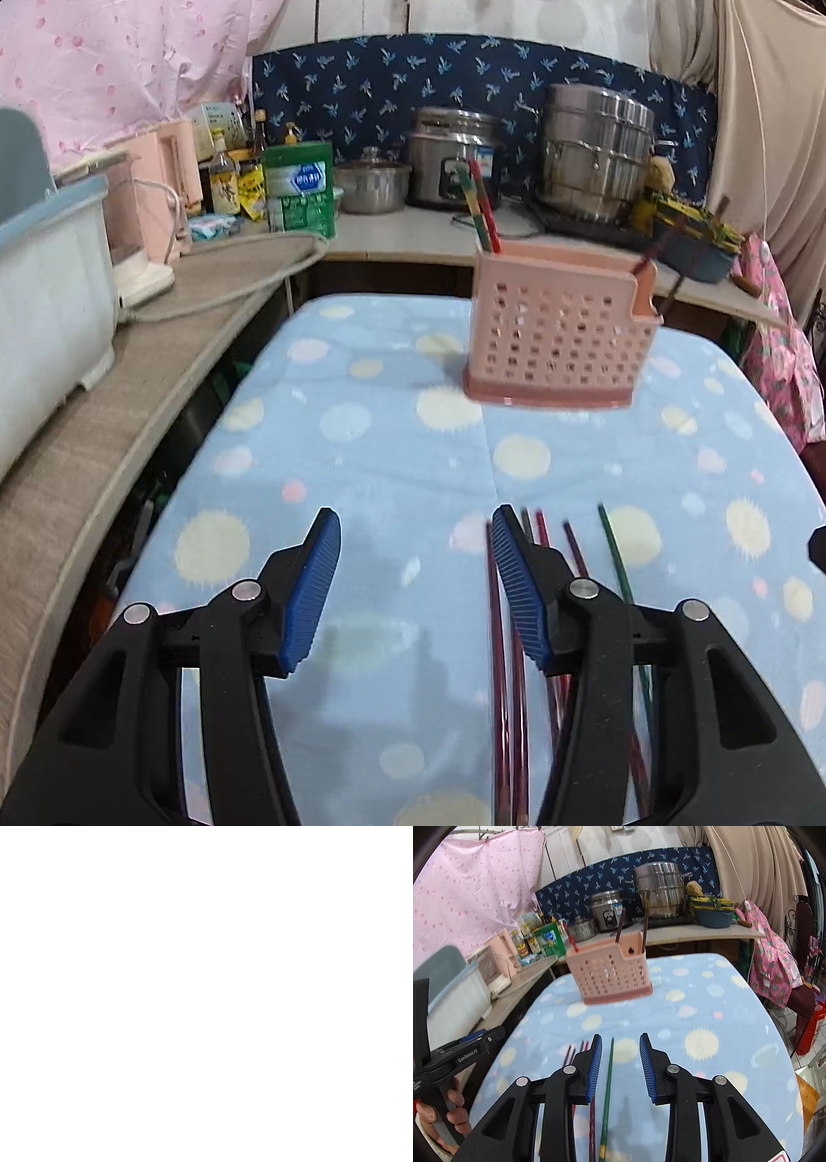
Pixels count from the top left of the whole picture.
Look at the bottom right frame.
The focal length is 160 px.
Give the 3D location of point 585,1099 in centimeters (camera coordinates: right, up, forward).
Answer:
(-1.6, -4.6, 6.3)

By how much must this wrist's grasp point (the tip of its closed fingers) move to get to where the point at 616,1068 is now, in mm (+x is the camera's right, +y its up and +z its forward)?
(-9, -80, 124)

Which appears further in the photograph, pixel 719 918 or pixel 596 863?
pixel 596 863

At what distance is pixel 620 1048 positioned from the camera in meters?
0.286

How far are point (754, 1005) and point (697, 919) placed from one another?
0.633m

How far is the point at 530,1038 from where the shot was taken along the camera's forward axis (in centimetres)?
37.0

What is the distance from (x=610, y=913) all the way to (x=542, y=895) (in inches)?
28.73

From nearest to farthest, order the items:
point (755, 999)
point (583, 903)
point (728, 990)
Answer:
point (755, 999)
point (728, 990)
point (583, 903)

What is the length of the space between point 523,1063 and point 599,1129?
0.241 meters

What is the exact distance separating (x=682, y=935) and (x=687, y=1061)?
57.4 centimetres

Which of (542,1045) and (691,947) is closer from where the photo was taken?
(542,1045)

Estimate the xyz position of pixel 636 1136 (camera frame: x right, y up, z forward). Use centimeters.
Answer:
(2.2, -18.2, 15.3)

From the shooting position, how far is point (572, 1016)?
0.399 meters

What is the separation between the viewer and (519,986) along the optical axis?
0.515 metres

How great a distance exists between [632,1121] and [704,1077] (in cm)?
12.2

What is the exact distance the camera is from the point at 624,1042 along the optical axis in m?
0.293

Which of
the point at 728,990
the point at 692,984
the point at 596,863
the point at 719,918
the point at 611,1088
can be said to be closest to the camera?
the point at 611,1088

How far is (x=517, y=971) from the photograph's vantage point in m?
0.712

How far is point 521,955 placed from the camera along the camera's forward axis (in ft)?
3.086

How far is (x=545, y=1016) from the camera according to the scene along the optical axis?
1.426 feet

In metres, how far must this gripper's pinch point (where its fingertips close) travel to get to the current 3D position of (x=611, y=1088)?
0.141

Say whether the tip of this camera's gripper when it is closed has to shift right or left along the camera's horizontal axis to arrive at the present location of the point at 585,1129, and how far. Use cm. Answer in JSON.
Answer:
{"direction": "left", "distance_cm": 5.2}

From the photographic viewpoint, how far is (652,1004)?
0.359m

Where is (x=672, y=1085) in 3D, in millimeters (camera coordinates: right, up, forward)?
(25, -42, 67)

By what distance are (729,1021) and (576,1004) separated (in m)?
0.382

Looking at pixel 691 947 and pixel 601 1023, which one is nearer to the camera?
pixel 601 1023

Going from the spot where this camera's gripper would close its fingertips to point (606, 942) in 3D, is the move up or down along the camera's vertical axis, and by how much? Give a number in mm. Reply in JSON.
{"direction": "up", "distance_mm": 179}
